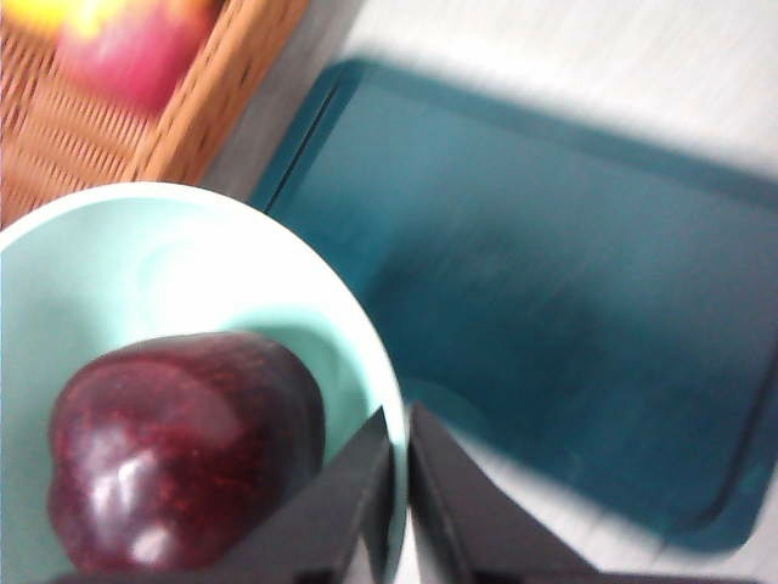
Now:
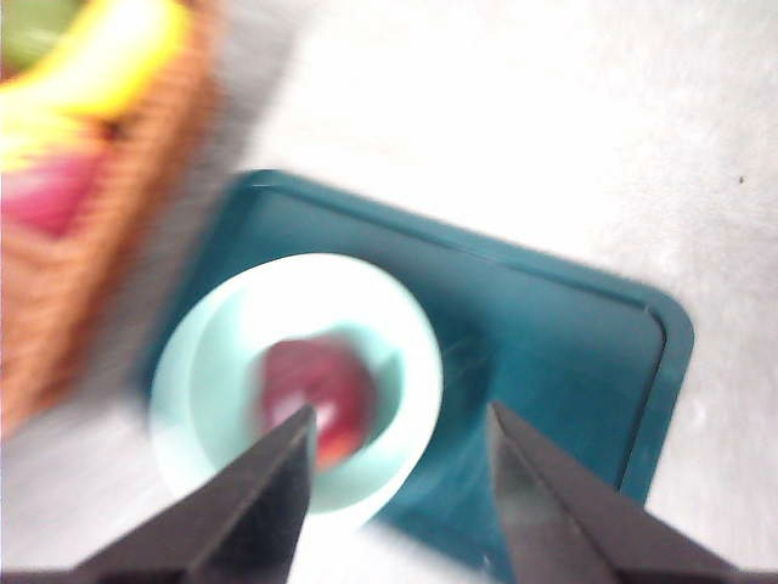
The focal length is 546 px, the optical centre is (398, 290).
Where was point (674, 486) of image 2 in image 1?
out of view
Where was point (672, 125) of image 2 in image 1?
out of view
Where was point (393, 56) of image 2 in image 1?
out of view
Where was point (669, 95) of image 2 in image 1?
out of view
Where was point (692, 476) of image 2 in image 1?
out of view
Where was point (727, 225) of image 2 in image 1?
out of view
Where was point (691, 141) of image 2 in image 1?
out of view
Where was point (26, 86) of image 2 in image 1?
out of view
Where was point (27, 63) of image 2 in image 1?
out of view
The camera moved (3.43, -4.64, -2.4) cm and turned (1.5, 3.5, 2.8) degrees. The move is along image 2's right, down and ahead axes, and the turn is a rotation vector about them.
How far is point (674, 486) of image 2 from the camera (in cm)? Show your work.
In image 1: out of view, so can't triangulate
Depth ≈ 24.9 cm
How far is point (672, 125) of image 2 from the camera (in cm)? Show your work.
In image 1: out of view, so can't triangulate
Depth ≈ 29.5 cm
